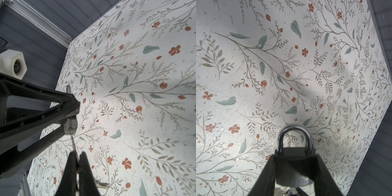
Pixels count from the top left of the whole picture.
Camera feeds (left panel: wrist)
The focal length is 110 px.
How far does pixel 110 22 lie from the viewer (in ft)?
1.257

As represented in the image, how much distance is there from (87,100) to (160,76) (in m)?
0.190

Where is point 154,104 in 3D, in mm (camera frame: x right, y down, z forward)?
(93, 9, 208)

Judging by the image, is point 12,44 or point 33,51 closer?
point 12,44

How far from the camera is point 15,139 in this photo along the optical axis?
0.064m

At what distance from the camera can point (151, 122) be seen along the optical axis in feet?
0.660

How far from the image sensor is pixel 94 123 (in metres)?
0.289

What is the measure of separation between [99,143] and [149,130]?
111 millimetres

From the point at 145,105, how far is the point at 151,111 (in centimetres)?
1.4

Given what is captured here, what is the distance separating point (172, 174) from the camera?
0.166 m

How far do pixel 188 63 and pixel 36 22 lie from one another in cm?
65.7

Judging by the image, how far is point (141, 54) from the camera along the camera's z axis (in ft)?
0.848

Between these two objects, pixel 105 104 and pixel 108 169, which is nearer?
pixel 108 169

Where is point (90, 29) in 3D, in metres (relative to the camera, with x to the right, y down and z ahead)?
(-0.036, -0.281, 0.477)

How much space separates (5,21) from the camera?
44.2 centimetres

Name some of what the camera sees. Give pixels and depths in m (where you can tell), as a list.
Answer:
- thin silver metal key (73, 144)
- round silver keyway (70, 126): 0.103 m

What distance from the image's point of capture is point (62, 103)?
3.64 inches
